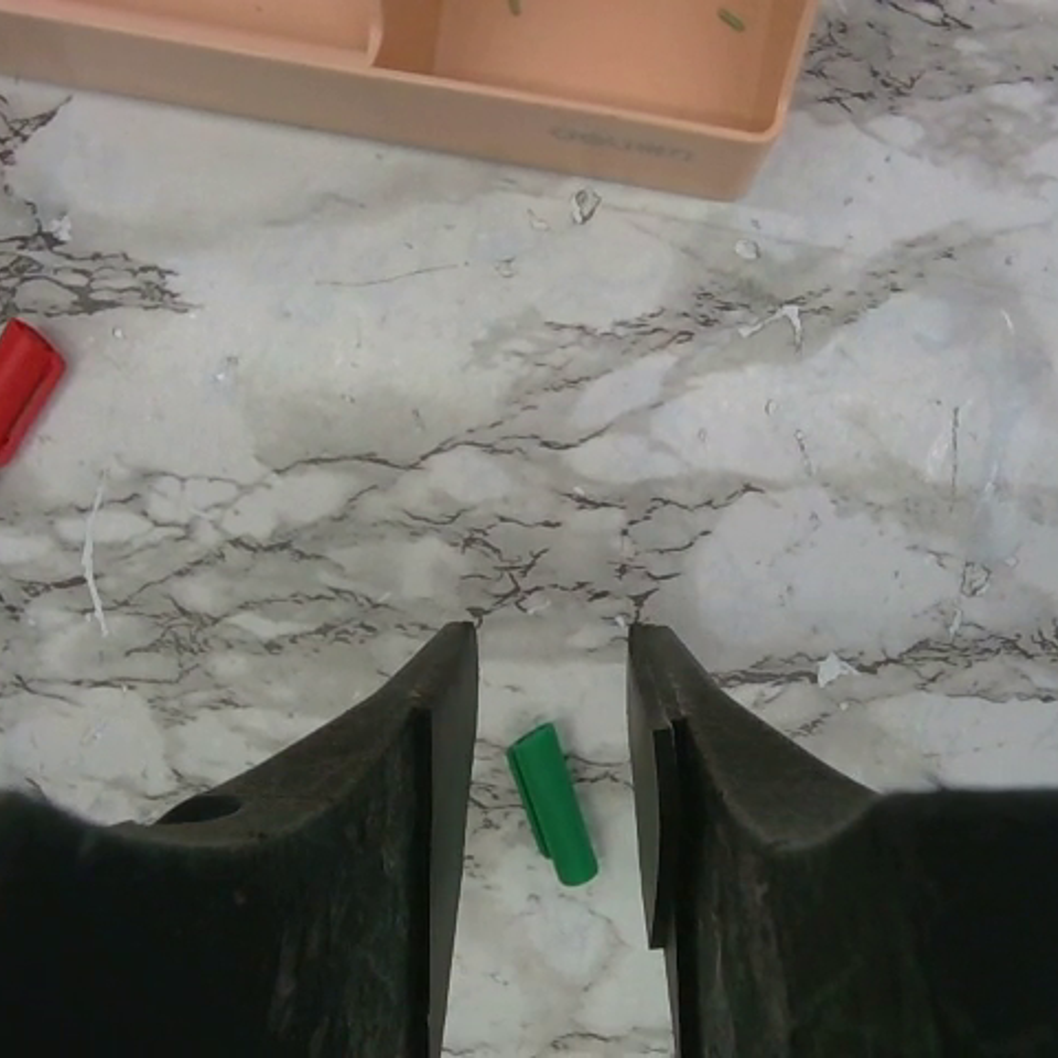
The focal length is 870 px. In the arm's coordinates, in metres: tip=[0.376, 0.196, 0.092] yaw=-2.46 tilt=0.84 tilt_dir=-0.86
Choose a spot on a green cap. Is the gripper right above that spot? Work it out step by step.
Green cap: at (536, 759)
Going straight down, the gripper lands at: (571, 591)
Offset right in the image ≈ -0.009 m
Offset up in the image ≈ -0.041 m
Image right, in the arm's axes = (cos(yaw), sin(yaw)) = (cos(-2.46), sin(-2.46)) = (-0.777, -0.630)
Image up, in the arm's axes = (-sin(yaw), cos(yaw)) = (0.630, -0.777)
Move = offset right × image right + offset up × image up = -0.009 × (-0.777, -0.630) + (-0.041) × (0.630, -0.777) = (-0.019, 0.038) m
Goal = tip + move = (0.376, 0.196) + (-0.019, 0.038) = (0.357, 0.234) m
Distance to move = √((-0.019)² + 0.038²) = 0.042 m
Lined up (within 0.02 m)? 0.042 ≥ 0.02, so no
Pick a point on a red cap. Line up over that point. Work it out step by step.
Red cap: at (23, 369)
Going straight down, the gripper lands at: (571, 591)
Offset right in the image ≈ -0.133 m
Offset up in the image ≈ 0.057 m
Image right, in the arm's axes = (cos(yaw), sin(yaw)) = (cos(-2.46), sin(-2.46)) = (-0.777, -0.630)
Image up, in the arm's axes = (-sin(yaw), cos(yaw)) = (0.630, -0.777)
Move = offset right × image right + offset up × image up = -0.133 × (-0.777, -0.630) + 0.057 × (0.630, -0.777) = (0.139, 0.040) m
Goal = tip + move = (0.376, 0.196) + (0.139, 0.040) = (0.515, 0.236) m
Distance to move = √(0.139² + 0.040²) = 0.145 m
Lined up already (within 0.02 m)? 0.145 ≥ 0.02, so no
